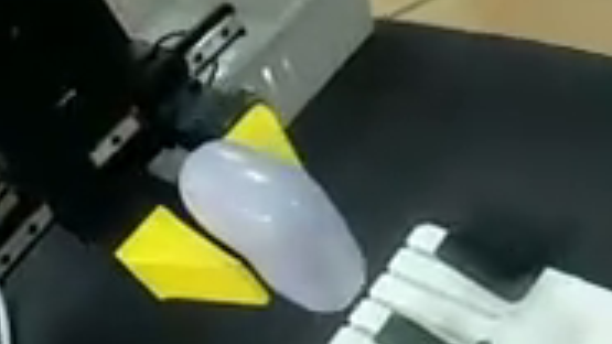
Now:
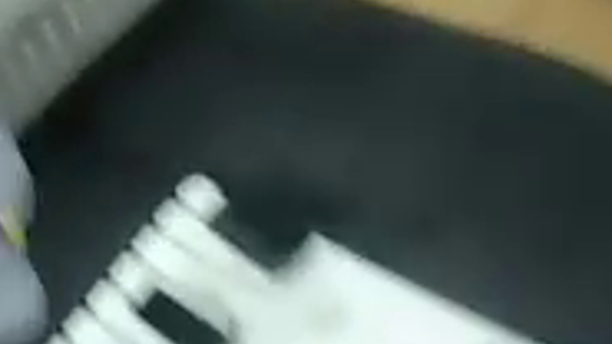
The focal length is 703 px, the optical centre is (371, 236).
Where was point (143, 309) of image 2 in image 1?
[385, 343]
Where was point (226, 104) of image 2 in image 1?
[434, 153]
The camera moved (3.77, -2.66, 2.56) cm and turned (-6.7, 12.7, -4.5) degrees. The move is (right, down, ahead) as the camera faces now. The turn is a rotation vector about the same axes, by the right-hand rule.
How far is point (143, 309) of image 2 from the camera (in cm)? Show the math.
In image 1: (385, 343)
Lens distortion: too large to triangulate
Depth by eye ≈ 32.4 cm
